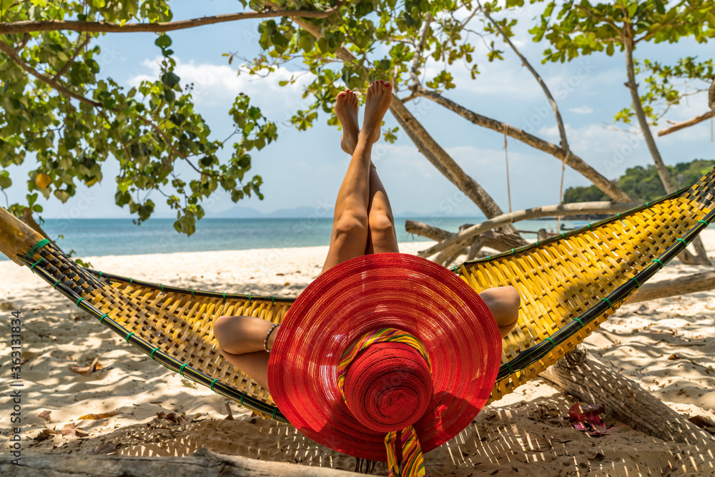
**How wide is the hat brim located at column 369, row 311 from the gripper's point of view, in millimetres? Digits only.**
538

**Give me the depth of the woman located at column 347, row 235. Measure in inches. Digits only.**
57.5

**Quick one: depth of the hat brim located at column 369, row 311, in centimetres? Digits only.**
118.3

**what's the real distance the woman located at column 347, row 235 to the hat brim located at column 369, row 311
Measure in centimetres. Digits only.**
33.3

